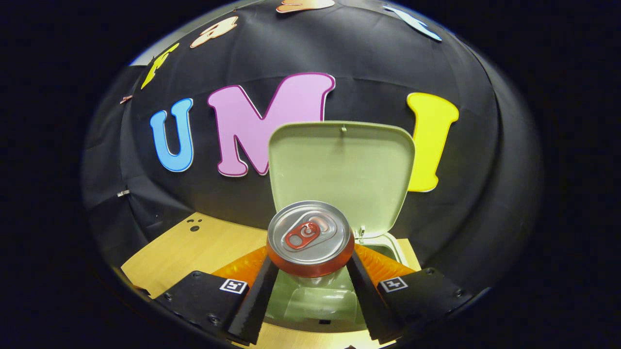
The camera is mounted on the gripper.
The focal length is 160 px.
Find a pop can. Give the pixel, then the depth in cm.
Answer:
(310, 240), 8.9 centimetres
